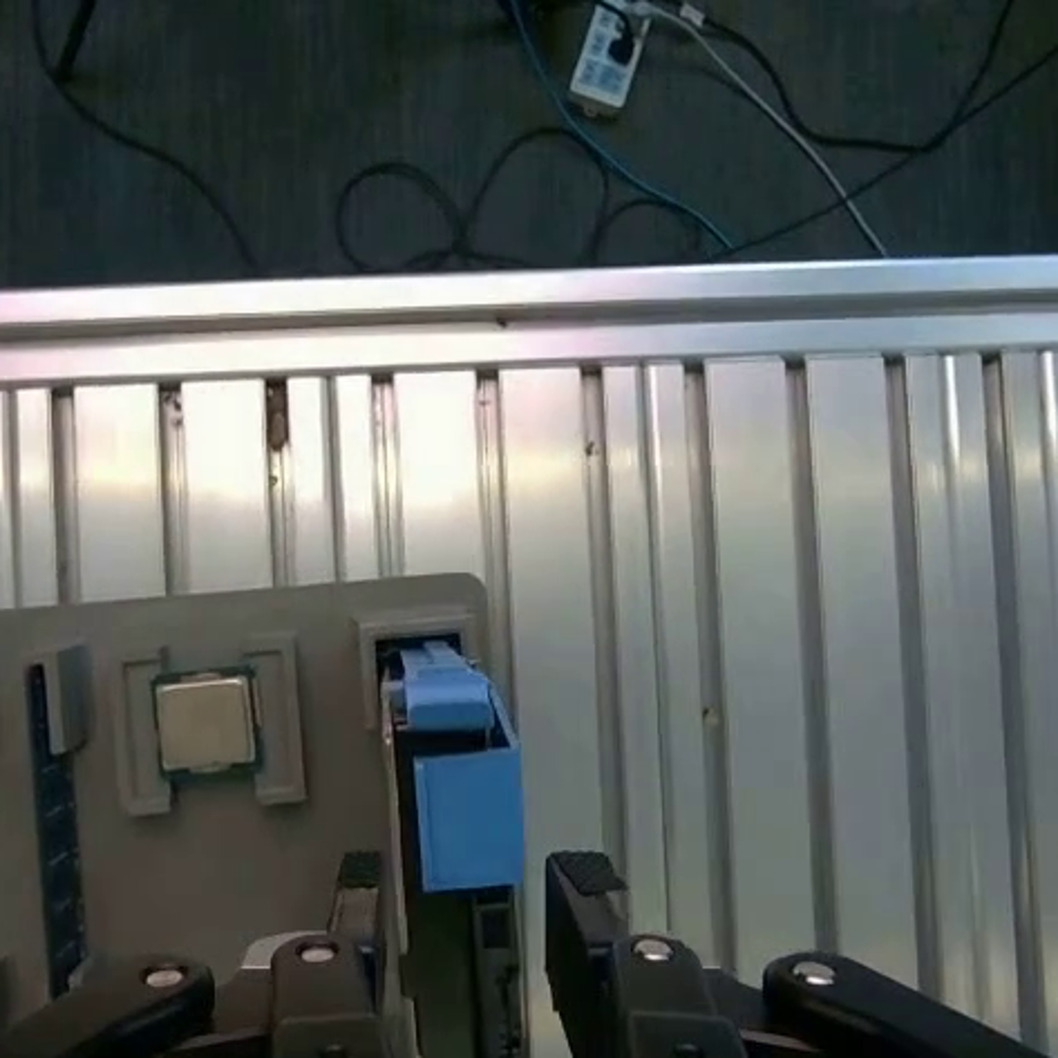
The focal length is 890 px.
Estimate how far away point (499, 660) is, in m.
0.332
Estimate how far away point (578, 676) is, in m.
0.334
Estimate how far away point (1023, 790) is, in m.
0.338
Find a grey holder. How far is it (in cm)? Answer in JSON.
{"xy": [307, 649], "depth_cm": 32.1}
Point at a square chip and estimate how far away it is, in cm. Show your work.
Position in the image: (204, 721)
Opposite edges: (203, 674), (207, 772)
Apparent size = sqrt((207 - 203)^2 + (772 - 674)^2) = 98 px
Real size: about 3.4 cm
Distance from the camera = focal length * real size / apparent size = 890 * 3.4 / 98 = 30.9 cm
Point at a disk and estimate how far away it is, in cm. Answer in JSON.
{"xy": [459, 772], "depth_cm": 17.2}
